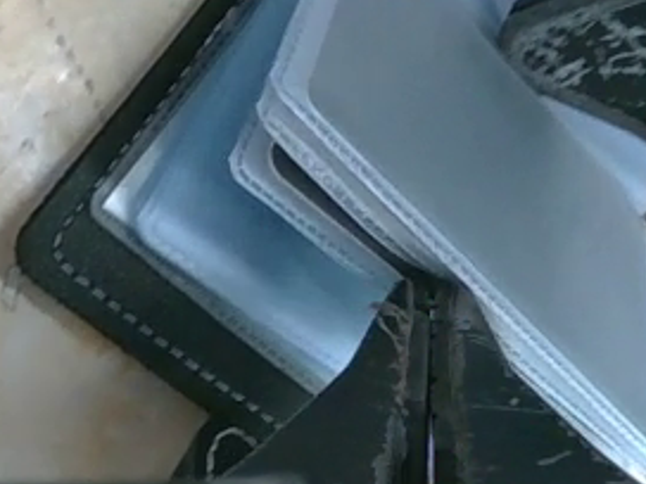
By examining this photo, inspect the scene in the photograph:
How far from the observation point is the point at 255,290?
0.160m

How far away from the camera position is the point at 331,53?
14.1 cm

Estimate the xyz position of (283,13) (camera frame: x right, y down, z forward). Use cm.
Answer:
(-0.6, -3.7, 16.3)

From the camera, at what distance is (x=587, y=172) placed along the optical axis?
18.6cm

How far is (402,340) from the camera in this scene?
122mm

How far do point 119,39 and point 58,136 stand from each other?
0.057ft

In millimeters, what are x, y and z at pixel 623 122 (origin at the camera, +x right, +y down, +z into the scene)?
(54, -21, 178)

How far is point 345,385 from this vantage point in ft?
0.352

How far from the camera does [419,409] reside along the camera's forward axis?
102 millimetres

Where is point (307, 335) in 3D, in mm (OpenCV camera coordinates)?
(-2, 15, 165)

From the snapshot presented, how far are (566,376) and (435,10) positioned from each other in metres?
0.063

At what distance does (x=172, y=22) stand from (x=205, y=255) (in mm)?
36

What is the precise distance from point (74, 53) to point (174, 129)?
1.8 cm

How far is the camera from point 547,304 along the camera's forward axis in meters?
0.158

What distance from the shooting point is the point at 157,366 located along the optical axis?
0.505ft

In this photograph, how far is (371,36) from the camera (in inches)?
5.93
